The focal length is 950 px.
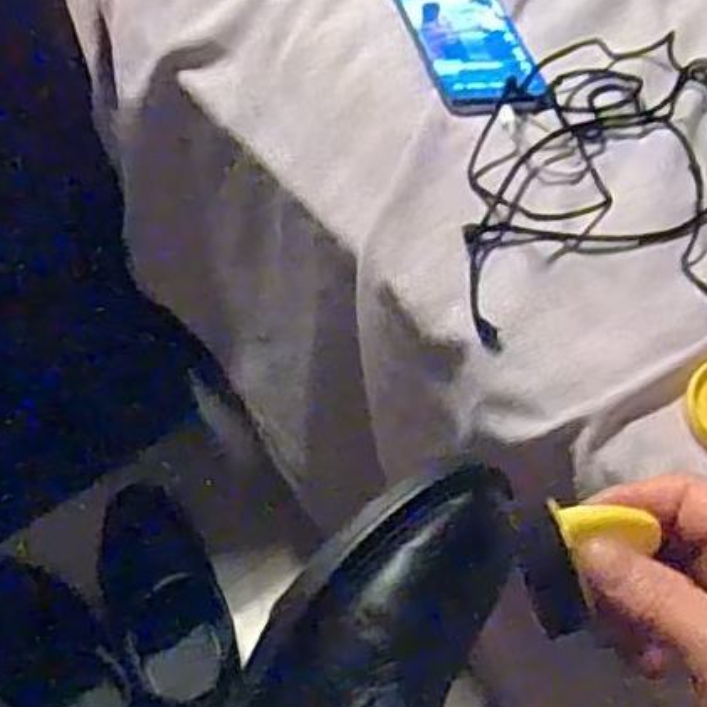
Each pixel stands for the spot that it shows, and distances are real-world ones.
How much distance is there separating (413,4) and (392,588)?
0.457m

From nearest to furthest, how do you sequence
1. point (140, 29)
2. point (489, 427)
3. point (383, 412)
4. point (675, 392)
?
point (675, 392)
point (489, 427)
point (383, 412)
point (140, 29)

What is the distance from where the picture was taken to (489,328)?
530 millimetres

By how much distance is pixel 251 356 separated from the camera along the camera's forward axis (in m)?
0.808

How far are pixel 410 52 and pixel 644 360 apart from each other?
262 millimetres

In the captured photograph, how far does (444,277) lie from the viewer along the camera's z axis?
54.9cm

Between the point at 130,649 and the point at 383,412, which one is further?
the point at 130,649

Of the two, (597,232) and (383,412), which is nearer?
(597,232)

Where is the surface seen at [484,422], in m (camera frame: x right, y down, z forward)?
(0.074, 0.039, 0.529)

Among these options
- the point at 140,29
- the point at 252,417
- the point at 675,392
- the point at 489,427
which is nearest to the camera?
the point at 675,392

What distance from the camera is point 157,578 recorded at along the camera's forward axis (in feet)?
2.876

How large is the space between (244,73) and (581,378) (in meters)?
0.313

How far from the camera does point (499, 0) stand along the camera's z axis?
671 millimetres

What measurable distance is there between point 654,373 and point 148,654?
569 millimetres

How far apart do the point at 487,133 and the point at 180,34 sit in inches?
9.22

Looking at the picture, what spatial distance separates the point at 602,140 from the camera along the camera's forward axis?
58.2 centimetres

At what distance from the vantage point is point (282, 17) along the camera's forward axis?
25.85 inches

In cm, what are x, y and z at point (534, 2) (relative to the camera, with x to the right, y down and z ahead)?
(12.7, -24.3, 66.8)

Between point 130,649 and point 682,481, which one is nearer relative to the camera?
point 682,481

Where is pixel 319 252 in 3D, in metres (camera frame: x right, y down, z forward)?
(-0.020, -0.064, 0.619)

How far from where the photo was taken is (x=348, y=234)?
58.4 cm

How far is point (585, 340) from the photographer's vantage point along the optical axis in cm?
51.7

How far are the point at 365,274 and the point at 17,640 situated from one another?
0.509 meters
